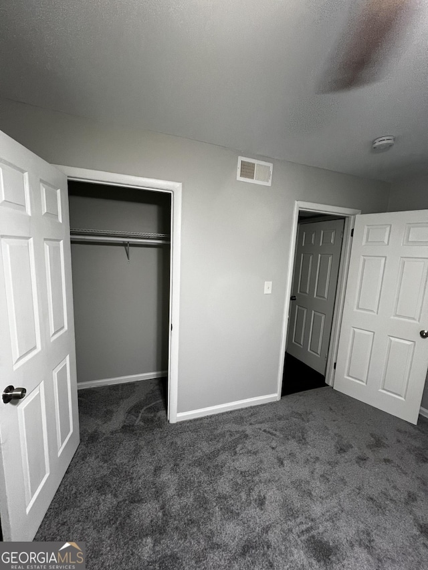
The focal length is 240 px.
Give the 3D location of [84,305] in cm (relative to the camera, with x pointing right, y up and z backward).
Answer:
(-137, -22, -257)

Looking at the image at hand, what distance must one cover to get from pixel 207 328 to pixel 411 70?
6.60ft

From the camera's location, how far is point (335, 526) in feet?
4.63

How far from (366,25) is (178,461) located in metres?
2.59

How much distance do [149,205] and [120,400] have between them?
2075mm

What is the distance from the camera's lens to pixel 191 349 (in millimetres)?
2191

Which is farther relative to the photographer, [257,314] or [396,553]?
[257,314]

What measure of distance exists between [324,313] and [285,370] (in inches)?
36.9

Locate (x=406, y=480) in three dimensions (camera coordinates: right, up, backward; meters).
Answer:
(1.37, -1.39, -1.72)

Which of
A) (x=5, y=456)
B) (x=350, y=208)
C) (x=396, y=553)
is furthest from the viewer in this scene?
(x=350, y=208)

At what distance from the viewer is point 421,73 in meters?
1.12

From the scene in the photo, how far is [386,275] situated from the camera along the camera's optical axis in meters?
2.47

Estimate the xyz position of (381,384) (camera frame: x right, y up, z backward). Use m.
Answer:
(1.74, -1.04, -2.53)

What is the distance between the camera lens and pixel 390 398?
2.47 meters

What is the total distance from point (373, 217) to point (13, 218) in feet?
9.76

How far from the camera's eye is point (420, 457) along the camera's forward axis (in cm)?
194

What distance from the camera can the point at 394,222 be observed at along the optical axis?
2.41m

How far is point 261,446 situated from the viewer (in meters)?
1.99

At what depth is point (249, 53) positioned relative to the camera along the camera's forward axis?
1.07m

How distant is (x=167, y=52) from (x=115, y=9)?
25 cm

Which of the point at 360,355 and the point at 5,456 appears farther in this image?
the point at 360,355

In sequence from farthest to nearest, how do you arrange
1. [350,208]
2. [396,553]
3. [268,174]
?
[350,208] → [268,174] → [396,553]
